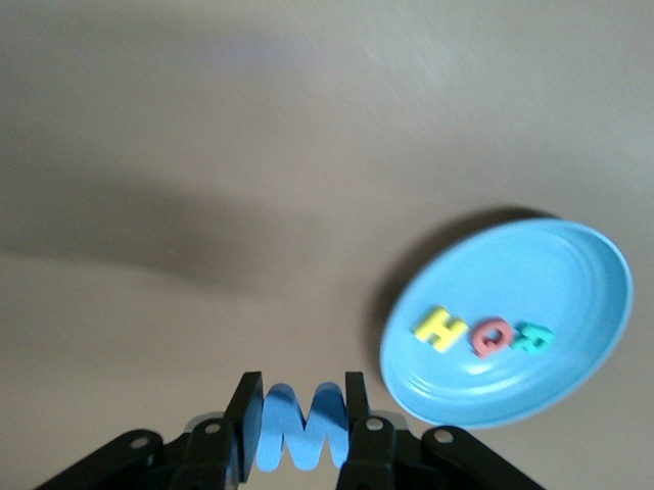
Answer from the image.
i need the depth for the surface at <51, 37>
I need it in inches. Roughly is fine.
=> 8 in
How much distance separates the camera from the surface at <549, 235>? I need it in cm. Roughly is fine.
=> 28 cm
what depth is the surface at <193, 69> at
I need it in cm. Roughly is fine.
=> 21 cm
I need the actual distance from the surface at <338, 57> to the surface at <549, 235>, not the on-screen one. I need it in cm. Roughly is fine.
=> 19 cm
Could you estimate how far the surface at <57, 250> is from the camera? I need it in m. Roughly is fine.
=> 0.24 m
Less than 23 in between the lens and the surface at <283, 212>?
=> yep
